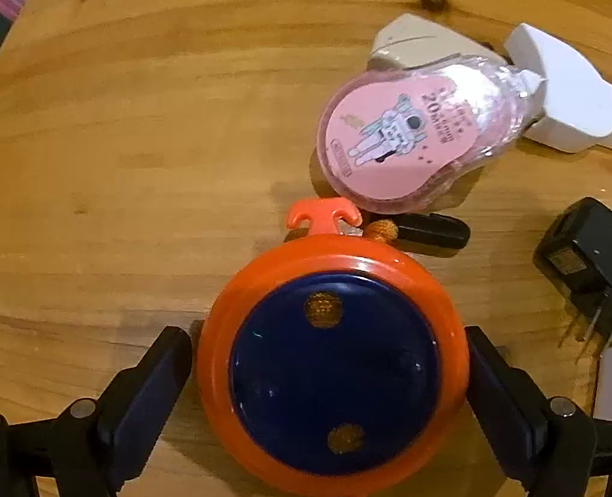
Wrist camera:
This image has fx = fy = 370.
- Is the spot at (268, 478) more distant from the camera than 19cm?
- No.
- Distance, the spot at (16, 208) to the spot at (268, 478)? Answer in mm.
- It's about 159mm.
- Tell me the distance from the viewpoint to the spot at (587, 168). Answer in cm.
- Approximately 13.1cm.
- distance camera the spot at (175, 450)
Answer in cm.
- Maybe 11.4cm.
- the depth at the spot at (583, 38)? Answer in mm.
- Close to 149mm.
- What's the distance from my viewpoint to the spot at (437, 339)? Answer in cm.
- Depth: 9.0cm.
